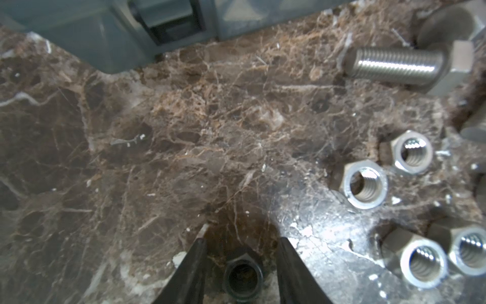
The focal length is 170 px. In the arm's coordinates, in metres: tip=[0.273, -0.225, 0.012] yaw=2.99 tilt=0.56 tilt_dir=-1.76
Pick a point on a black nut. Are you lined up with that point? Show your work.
Black nut: pixel (243, 273)
Going straight down, the gripper lands at: (241, 247)
Gap right in the image ≈ 0.001 m
Gap up in the image ≈ -0.015 m
Image right, in the arm's axes = (cos(yaw), sin(yaw)) = (cos(2.99), sin(2.99)) = (-0.989, 0.151)
Image up, in the arm's axes = (-sin(yaw), cos(yaw)) = (-0.151, -0.989)
Move = gap right × image right + gap up × image up = 0.001 × (-0.989, 0.151) + (-0.015) × (-0.151, -0.989) = (0.001, 0.015) m
Goal = tip + move = (0.273, -0.225) + (0.001, 0.015) = (0.274, -0.210) m
Distance to move = √(0.001² + 0.015²) = 0.015 m
Lined up (within 0.02 m)? 0.015 < 0.02, so yes
